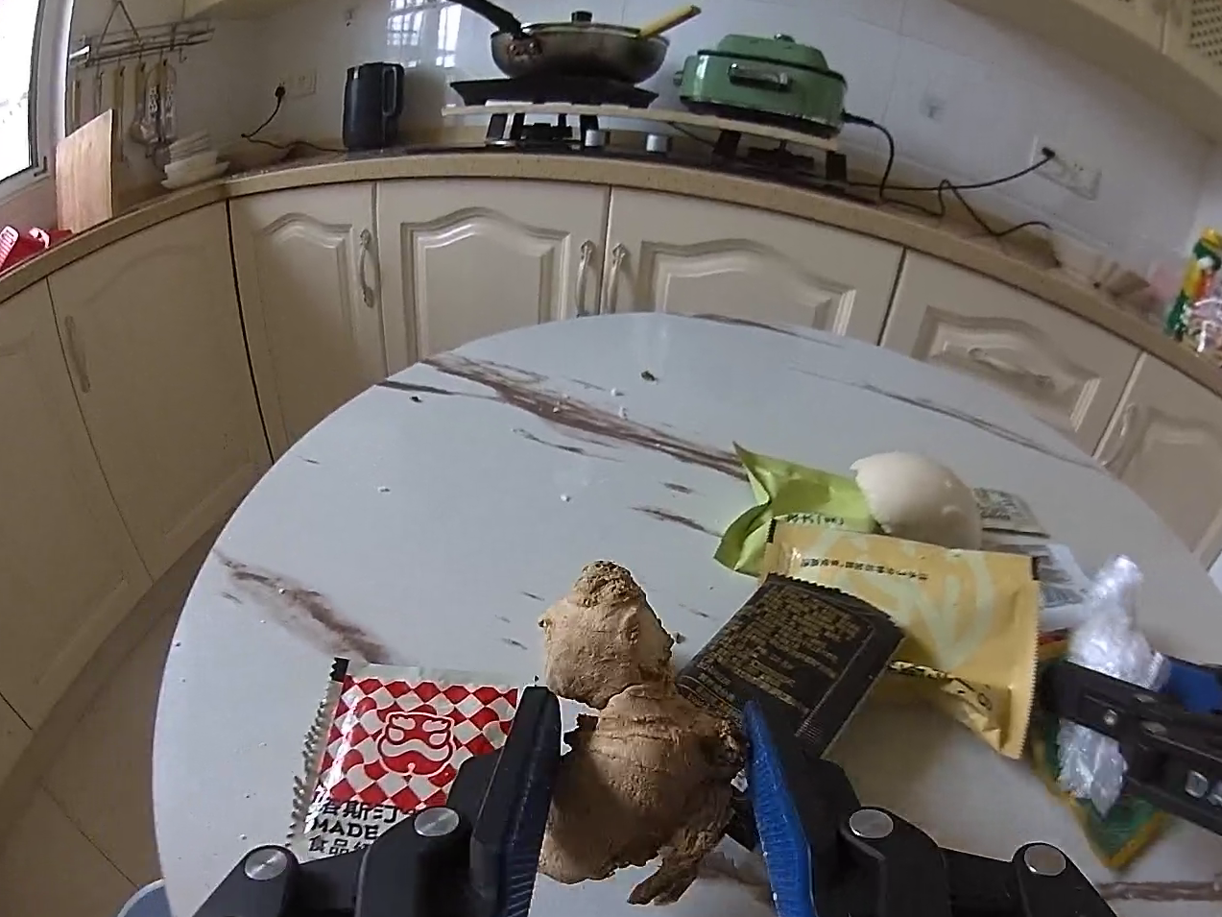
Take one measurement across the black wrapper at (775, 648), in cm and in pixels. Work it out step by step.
Actual span ≈ 5.8 cm
Edge pixels: (731, 617), (858, 706)
Span in pixels = √((858 - 731)² + (706 - 617)²) = 155 px
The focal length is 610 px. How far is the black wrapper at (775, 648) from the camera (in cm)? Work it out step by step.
Distance = focal length · actual span / span in pixels = 610 · 5.8 / 155 = 22.8 cm
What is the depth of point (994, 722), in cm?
21.5
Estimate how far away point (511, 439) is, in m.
0.345
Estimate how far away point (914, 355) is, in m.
0.682
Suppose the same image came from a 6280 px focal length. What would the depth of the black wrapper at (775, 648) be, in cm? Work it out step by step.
Distance = focal length · actual span / span in pixels = 6280 · 5.8 / 155 = 235.0 cm
